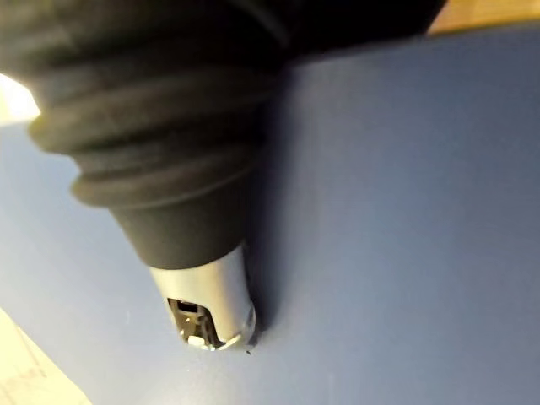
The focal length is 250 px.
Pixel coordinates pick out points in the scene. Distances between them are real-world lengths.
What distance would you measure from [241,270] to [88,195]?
1.92 inches

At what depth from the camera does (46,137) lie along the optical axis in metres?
0.060

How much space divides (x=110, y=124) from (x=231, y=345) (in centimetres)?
8.1

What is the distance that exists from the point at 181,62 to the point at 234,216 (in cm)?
3.8

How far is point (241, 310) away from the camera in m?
0.089

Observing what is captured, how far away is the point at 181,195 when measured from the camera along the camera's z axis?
61 millimetres

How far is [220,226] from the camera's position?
0.070m

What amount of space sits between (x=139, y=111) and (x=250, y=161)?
2.7cm

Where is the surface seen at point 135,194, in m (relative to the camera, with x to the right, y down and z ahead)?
(-0.031, -0.004, 0.061)

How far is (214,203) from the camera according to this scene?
0.214 ft

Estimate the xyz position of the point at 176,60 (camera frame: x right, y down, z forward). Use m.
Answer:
(-0.017, -0.030, 0.050)

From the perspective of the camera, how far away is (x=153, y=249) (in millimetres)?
71

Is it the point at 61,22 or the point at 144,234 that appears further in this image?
the point at 144,234

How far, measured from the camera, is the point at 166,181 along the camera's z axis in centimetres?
5.9

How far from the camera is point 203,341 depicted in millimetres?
92

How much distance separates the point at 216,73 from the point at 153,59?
12 mm

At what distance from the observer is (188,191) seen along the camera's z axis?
0.198ft

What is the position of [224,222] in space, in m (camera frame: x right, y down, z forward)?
(-0.011, 0.003, 0.070)

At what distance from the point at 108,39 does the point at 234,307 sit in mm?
78
